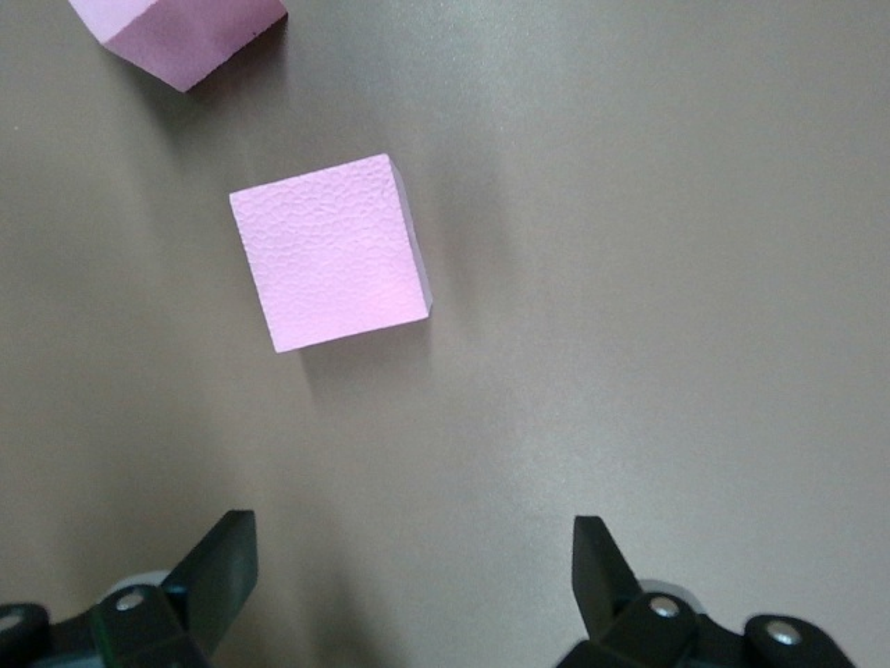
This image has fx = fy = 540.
What horizontal-and-vertical displacement aligns the gripper with the pink block at (328, 240)? A rough figure will do.
3 cm to the left, 10 cm up
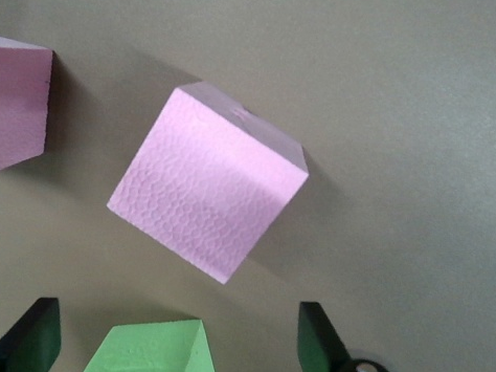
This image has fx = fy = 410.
What horizontal-and-vertical displacement aligns the gripper with the green block at (147, 369)? A rough figure will do.
2 cm to the left, 5 cm down
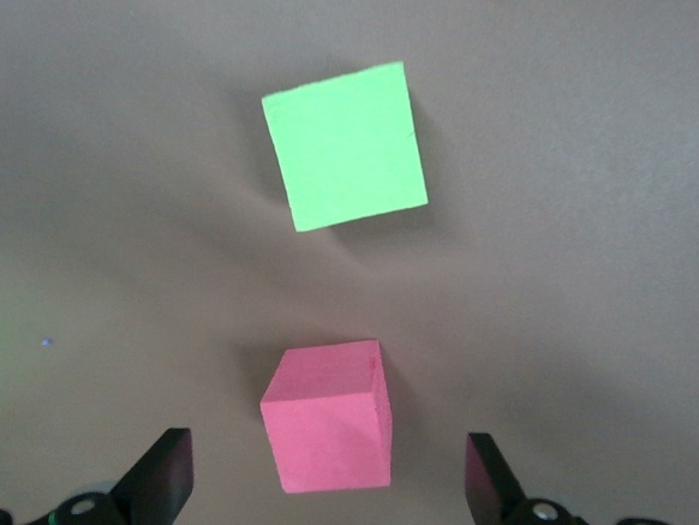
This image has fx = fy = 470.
What horizontal-and-vertical displacement aligns the gripper with the green block at (340, 130)? A rough figure will do.
0 cm to the right, 12 cm up
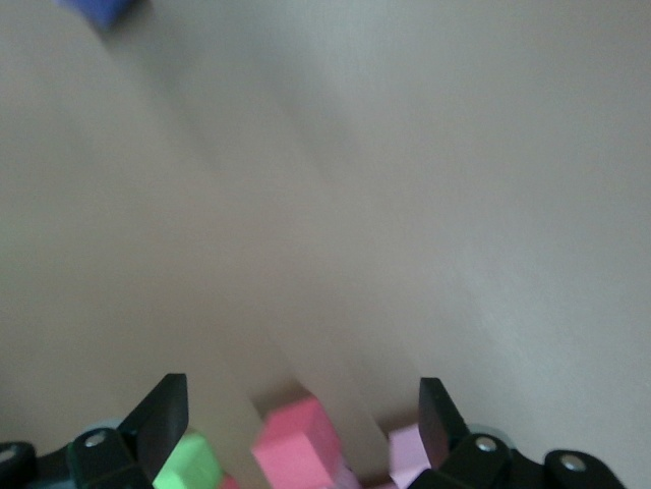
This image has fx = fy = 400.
What horizontal-and-vertical displacement aligns the gripper with the green block at (190, 468)? A rough figure will do.
14 cm to the left, 19 cm down
